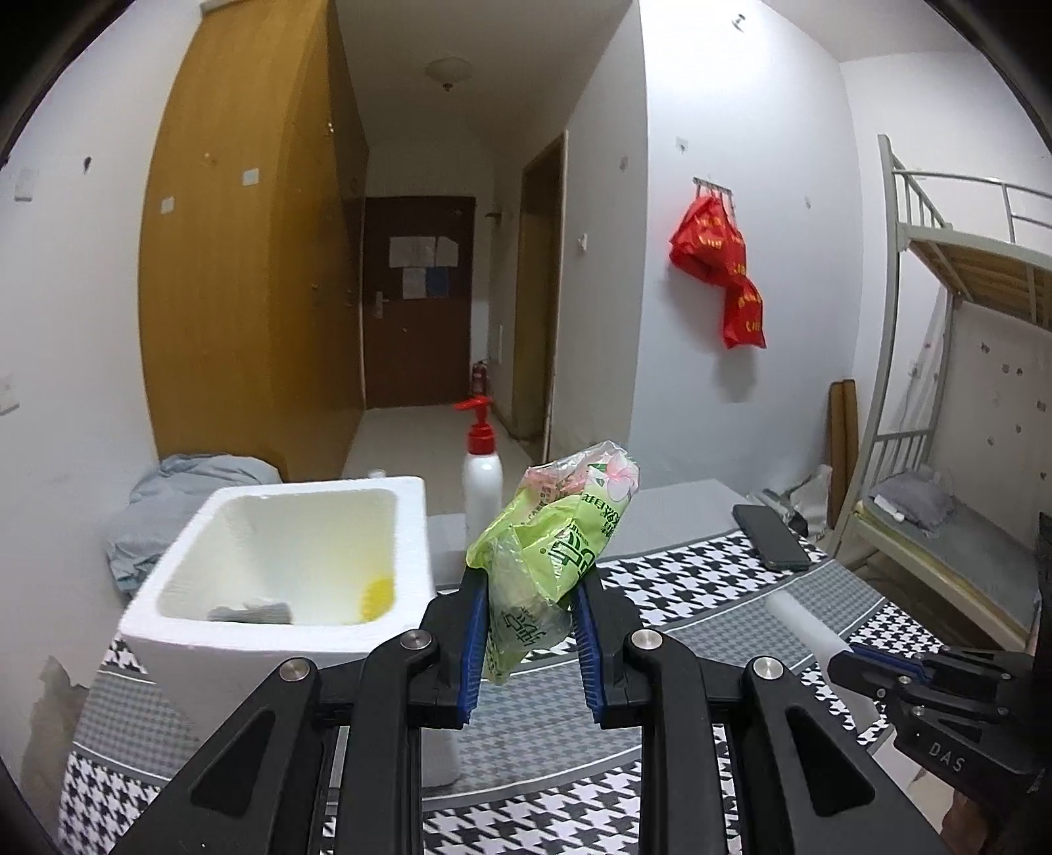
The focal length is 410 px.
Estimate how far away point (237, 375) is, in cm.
109.7
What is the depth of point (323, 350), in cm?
192.7
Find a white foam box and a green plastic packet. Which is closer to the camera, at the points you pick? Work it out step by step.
White foam box: pixel (312, 547), depth ≈ 28.2 cm
Green plastic packet: pixel (567, 506), depth ≈ 11.4 cm
Depths: 11.4 < 28.2
Closer to the camera: green plastic packet
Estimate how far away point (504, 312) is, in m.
3.079
